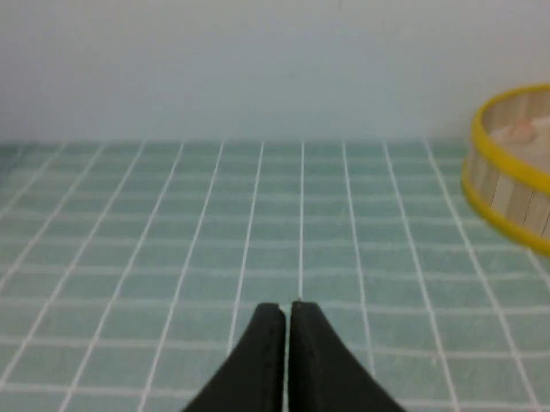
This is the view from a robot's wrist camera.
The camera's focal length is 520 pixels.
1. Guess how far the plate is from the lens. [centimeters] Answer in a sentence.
I can't tell, because I don't see any plate.
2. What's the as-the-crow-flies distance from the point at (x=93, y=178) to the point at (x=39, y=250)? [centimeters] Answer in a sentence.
The distance is about 12.3 centimeters.
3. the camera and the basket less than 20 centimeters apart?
No.
